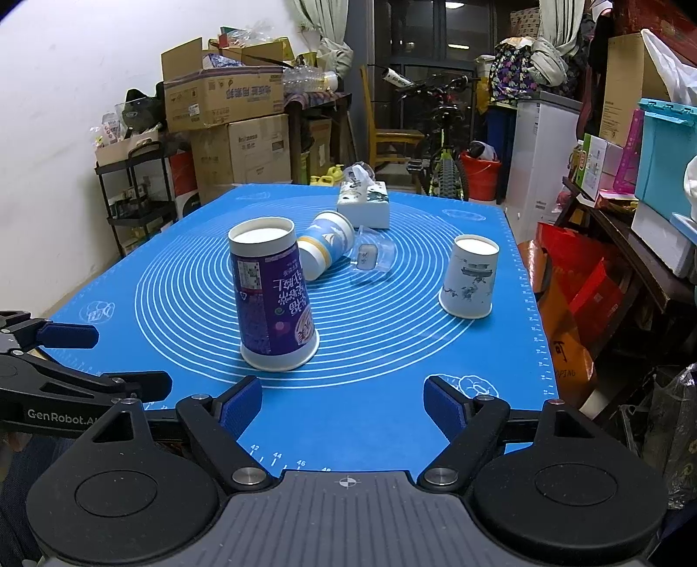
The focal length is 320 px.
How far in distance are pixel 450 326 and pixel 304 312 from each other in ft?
0.529

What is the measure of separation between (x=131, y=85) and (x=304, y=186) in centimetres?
118.7

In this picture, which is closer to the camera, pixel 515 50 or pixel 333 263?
pixel 333 263

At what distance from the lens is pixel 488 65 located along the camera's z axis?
6.121ft

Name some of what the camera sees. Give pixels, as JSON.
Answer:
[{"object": "clear plastic wrapper", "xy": [370, 257]}]

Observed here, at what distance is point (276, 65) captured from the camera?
44.73 inches

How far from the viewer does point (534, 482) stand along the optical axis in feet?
0.161

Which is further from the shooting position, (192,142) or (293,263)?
(192,142)

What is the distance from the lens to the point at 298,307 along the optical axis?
27.7 centimetres

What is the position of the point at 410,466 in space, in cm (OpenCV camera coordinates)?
(4.6, 11.6, 21.7)

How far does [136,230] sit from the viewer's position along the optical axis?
123.4 centimetres

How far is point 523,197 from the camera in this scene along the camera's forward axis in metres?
1.410

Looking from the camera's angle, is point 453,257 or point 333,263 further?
point 333,263

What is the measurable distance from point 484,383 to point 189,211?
1.416 metres

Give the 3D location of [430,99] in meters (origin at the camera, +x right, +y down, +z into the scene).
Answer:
(0.427, -1.065, 1.390)

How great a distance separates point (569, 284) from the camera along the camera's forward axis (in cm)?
94.0

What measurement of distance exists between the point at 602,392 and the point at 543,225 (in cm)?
66.0

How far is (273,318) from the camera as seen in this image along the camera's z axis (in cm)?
26.8
